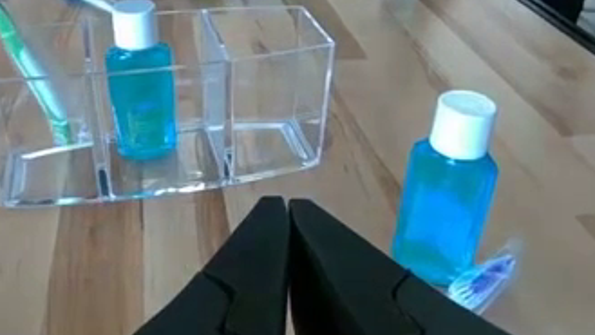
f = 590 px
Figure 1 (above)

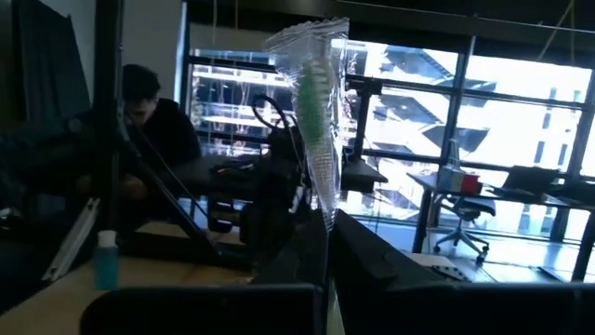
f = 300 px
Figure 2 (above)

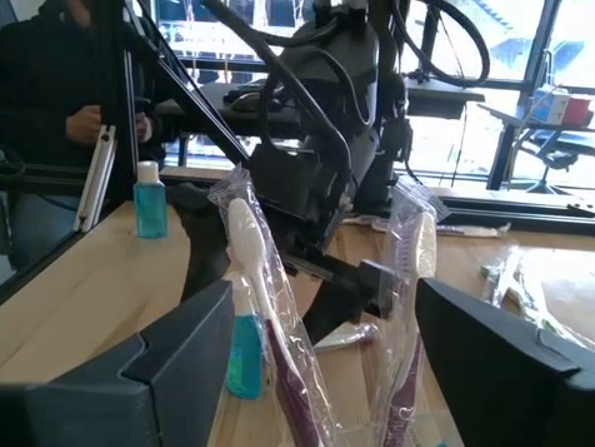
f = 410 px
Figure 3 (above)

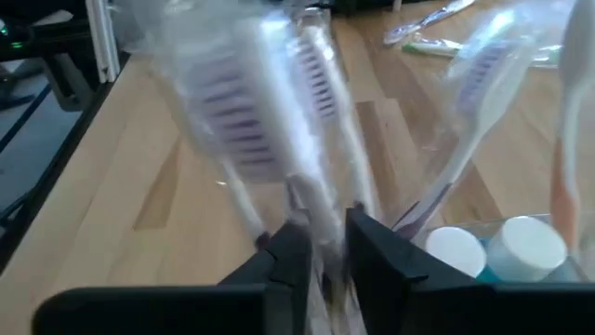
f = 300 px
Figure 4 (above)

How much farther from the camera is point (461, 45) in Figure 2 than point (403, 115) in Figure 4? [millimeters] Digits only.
2885
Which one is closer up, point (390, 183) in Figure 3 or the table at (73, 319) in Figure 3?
table at (73, 319) in Figure 3
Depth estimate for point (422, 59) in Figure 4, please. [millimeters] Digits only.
363
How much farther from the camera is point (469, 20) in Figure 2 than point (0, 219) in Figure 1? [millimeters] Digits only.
2805
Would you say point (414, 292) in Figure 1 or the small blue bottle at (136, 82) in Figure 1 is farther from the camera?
small blue bottle at (136, 82) in Figure 1
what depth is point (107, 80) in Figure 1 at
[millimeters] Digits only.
320
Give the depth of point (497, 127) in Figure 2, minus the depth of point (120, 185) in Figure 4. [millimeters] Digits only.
2991
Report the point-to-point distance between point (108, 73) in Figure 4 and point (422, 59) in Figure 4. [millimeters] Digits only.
416
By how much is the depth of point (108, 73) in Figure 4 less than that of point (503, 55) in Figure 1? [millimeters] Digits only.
151
